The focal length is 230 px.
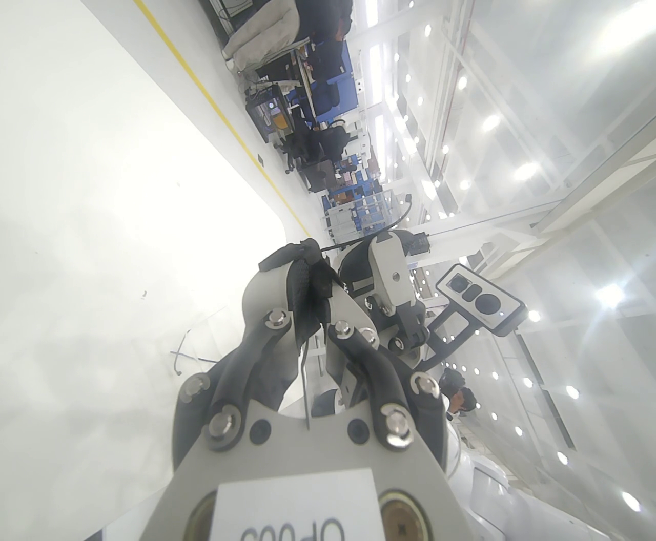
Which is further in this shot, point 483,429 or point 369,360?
point 483,429

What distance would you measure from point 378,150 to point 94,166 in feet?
22.15

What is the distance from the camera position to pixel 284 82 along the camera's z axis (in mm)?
2725

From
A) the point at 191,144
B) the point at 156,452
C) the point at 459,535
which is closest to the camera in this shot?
the point at 459,535

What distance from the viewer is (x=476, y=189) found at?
5.22m

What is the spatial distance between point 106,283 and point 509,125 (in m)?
5.79

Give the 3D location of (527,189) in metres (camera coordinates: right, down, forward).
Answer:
(3.860, -1.448, 4.162)

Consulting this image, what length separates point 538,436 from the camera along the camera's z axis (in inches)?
186.10

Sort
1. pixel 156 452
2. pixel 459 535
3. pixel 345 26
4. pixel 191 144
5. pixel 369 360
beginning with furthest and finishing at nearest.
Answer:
pixel 345 26 → pixel 191 144 → pixel 156 452 → pixel 369 360 → pixel 459 535

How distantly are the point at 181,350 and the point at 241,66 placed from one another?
10.556 feet

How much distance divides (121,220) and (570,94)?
5.28m

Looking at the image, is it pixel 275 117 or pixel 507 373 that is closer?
pixel 275 117

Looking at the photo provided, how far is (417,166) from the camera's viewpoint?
601.5 cm

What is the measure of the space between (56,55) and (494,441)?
7966 mm

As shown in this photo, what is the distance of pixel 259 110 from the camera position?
2692 mm

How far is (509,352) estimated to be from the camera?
17.244 ft

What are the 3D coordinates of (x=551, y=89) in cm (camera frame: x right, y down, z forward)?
(345.2, -262.8, 334.7)

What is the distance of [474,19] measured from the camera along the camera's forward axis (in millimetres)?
4102

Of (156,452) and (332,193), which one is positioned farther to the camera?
(332,193)

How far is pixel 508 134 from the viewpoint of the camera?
13.627ft

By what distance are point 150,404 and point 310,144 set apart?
408.7cm

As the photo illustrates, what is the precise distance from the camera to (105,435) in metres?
0.22

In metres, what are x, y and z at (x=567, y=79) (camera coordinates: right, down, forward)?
(3.460, -2.602, 3.142)
